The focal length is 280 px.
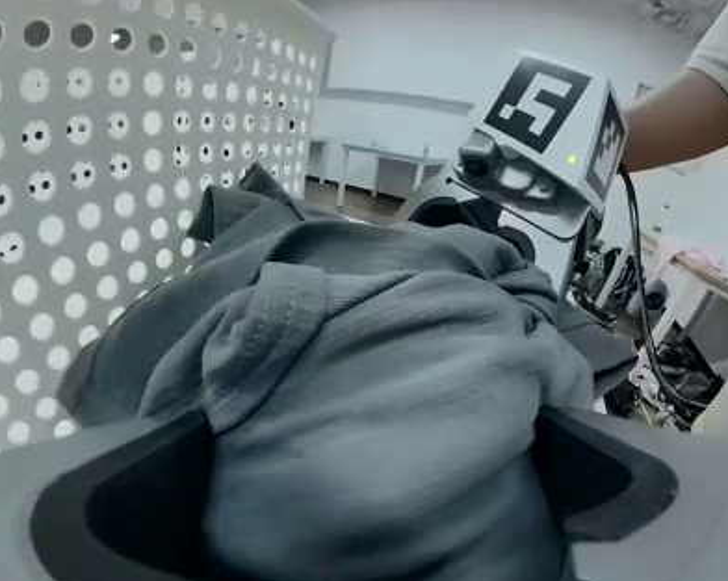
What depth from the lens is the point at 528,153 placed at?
0.13 meters

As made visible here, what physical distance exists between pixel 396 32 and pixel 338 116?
1.47 meters

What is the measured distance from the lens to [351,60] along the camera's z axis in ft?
10.75

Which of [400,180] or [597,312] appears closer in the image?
[597,312]

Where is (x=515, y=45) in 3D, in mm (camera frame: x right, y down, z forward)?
(1750, -2876, 2350)

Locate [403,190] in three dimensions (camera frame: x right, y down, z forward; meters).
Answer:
(0.586, -1.493, 3.978)

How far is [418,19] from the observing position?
104.38 inches

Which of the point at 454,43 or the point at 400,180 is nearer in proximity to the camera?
the point at 454,43

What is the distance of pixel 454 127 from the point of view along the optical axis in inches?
127.73

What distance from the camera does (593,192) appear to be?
126 millimetres

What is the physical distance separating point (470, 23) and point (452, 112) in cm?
117.1

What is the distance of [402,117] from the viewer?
11.419 feet

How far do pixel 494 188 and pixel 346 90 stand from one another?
4472 millimetres

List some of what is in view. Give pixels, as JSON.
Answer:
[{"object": "cloth", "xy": [381, 420]}]

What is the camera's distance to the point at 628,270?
203.4cm

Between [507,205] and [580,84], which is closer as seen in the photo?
[580,84]

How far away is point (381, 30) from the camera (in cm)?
290.8

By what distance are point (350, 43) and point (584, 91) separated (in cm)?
457.1
